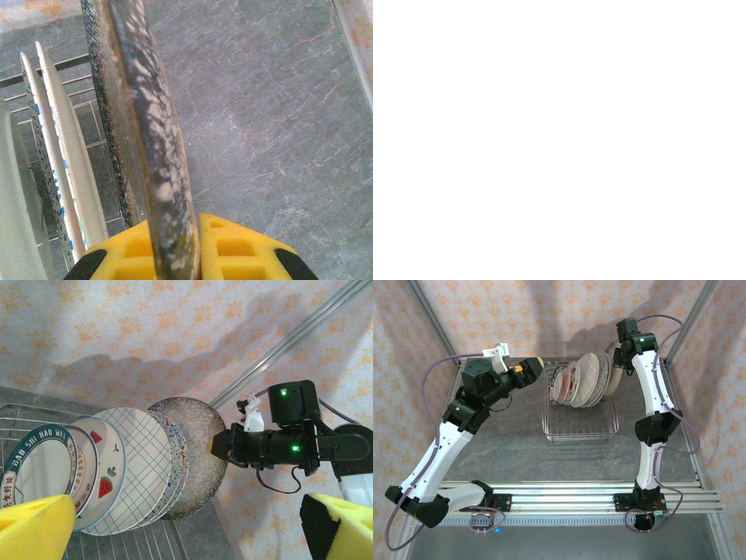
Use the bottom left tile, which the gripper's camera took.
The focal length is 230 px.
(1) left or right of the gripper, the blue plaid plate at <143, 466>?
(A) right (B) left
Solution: B
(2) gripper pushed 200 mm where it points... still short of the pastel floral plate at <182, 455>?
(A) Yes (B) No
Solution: A
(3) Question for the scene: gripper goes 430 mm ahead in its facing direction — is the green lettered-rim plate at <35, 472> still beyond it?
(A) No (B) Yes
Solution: A
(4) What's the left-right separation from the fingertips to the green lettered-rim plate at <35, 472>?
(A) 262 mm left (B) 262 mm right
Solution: A
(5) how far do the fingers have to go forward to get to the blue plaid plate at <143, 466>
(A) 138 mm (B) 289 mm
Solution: B
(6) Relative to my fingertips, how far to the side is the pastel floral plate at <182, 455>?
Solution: 8 mm left
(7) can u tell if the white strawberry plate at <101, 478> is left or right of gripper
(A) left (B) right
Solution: A
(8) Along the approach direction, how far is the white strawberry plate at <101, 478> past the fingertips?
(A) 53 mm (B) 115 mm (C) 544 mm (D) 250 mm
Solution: D
